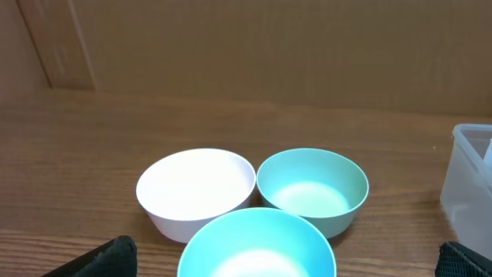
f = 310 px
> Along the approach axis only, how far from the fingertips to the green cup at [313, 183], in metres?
About 0.254 meters
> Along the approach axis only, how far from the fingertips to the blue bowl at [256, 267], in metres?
About 0.130 meters
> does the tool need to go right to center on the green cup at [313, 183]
Yes
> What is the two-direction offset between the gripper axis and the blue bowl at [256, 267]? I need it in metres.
Left 0.030 meters; down 0.151 meters
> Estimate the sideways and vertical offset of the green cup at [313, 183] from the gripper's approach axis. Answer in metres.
Right 0.029 meters; down 0.143 meters
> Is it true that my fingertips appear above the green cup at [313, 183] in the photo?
No
